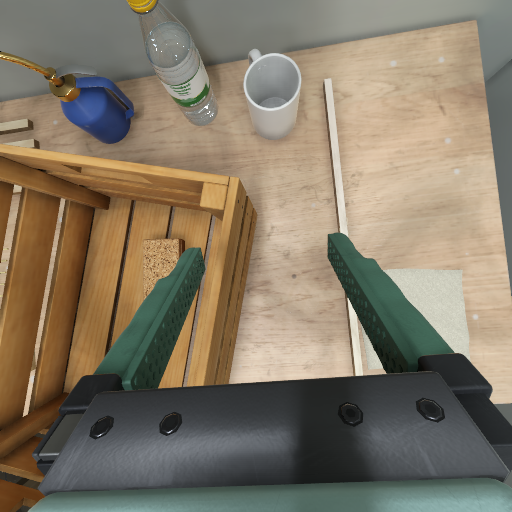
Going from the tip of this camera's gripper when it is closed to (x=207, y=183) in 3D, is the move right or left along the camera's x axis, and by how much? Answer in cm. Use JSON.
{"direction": "left", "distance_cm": 5.1}

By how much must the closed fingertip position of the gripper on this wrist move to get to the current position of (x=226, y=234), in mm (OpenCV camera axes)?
(-33, -18, 73)

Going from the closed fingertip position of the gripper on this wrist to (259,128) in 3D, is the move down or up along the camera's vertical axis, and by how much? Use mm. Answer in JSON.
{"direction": "up", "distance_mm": 204}

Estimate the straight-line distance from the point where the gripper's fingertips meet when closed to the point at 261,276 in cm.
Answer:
27.9

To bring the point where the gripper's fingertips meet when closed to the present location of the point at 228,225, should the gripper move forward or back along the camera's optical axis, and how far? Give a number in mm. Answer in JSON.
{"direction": "forward", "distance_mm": 73}

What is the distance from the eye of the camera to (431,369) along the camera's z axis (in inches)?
2.66

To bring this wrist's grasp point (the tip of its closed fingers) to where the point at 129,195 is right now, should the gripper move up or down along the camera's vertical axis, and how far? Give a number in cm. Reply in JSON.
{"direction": "up", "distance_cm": 9.3}

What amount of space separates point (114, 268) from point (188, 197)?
22.6 cm

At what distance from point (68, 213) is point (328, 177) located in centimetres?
42.6

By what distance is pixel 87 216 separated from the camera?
44.7 cm

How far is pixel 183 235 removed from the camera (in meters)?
0.448

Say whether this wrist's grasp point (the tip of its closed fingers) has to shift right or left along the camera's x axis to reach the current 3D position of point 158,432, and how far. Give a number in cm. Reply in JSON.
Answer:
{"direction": "left", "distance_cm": 2.5}

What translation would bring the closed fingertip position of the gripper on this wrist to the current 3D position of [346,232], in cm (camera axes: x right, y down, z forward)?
(14.1, -3.5, 24.9)

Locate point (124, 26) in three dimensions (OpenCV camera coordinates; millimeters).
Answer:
(-193, -337, 379)

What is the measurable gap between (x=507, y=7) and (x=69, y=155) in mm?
671

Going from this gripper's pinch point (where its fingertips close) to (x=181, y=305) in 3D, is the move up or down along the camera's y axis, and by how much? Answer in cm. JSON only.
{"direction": "down", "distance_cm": 2.6}

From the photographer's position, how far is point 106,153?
478mm

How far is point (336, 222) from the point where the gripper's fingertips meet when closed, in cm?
30.1

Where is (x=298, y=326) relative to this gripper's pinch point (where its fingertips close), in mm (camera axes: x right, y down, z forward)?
(67, 122, 269)

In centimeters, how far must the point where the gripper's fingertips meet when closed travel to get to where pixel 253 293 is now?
28.6
